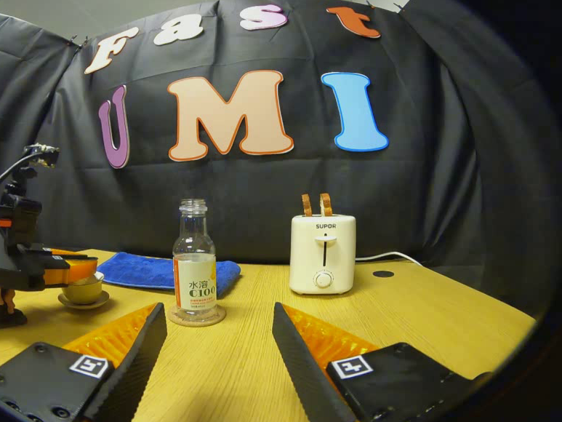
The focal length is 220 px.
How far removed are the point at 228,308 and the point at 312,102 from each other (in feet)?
2.058

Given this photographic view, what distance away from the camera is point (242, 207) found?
619mm

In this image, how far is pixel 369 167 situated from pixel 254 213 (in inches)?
14.87

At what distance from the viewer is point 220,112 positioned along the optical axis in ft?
1.871

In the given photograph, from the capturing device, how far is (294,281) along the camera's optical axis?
0.413 m

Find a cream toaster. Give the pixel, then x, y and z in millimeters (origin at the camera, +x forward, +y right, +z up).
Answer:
(322,254), at (405, 82, -90)

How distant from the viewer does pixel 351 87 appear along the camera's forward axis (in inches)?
21.76

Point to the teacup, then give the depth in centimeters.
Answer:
[83,289], 21.7 centimeters

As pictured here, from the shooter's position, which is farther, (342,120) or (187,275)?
(342,120)

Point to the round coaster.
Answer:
(196, 316)

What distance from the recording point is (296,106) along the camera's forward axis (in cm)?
57.4

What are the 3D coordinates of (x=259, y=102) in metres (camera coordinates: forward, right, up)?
(0.570, -0.043, 0.359)

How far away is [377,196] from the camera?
1.977 ft

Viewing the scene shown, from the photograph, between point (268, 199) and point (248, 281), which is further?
point (268, 199)

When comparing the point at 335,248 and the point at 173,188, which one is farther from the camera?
the point at 173,188

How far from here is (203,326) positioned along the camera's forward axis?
0.258 metres

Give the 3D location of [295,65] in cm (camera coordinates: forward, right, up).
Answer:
(54.7, 9.1, 52.5)

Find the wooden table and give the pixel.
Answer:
[450, 311]

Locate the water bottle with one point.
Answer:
[194, 260]

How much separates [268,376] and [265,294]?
9.49 inches

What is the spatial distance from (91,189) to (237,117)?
621mm

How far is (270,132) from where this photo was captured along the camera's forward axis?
58.7cm
